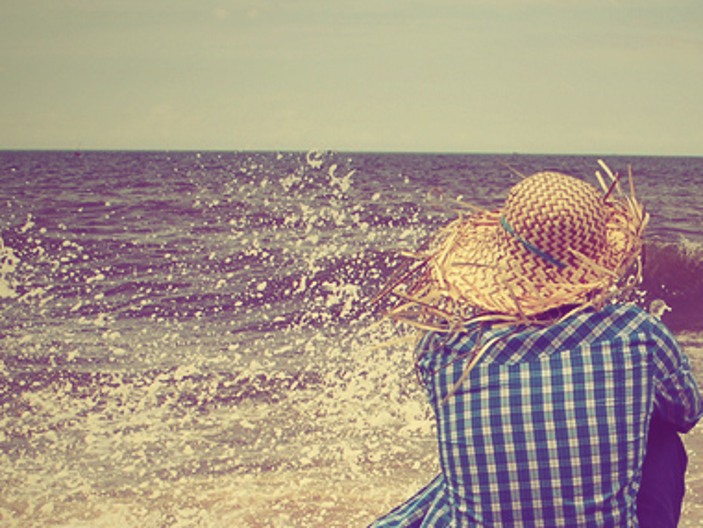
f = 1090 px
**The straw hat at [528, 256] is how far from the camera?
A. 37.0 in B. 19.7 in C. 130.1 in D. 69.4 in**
D

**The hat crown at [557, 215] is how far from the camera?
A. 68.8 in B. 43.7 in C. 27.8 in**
A

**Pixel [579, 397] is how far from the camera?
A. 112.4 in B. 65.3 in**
B

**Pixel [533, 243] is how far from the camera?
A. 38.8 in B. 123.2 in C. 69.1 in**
C

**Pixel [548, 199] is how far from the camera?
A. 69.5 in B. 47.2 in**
A

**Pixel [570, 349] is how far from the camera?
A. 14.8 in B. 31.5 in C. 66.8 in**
C

